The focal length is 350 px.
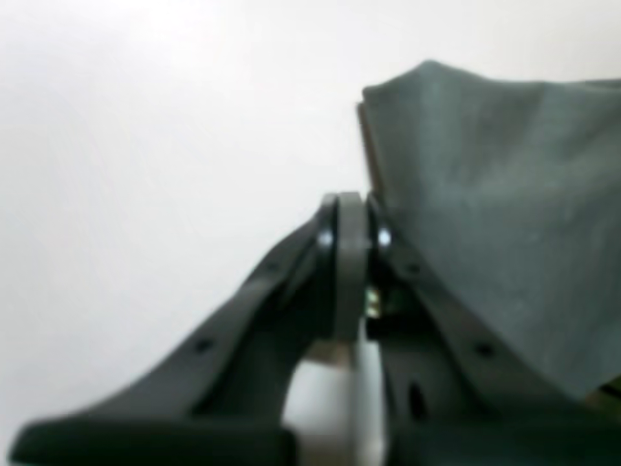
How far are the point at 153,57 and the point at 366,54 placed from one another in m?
0.064

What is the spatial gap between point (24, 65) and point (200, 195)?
0.049m

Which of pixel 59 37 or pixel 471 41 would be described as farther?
pixel 471 41

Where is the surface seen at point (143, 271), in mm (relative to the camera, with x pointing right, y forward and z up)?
(-46, 103, -11)

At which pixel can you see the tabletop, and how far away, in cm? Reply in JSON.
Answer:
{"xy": [85, 129], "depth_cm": 9.5}

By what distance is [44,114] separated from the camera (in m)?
0.092

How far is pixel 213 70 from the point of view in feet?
0.336

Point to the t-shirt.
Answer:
(538, 214)

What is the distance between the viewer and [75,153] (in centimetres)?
9.5

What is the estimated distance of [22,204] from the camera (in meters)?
0.092

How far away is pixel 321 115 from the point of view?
0.113m

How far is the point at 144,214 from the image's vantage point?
0.101 meters

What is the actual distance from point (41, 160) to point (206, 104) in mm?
42

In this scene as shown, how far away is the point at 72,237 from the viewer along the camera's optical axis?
0.096 metres

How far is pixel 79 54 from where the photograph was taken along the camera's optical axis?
93 millimetres

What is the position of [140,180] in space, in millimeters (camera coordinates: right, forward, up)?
(-45, 100, 14)

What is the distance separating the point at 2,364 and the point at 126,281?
0.112ft
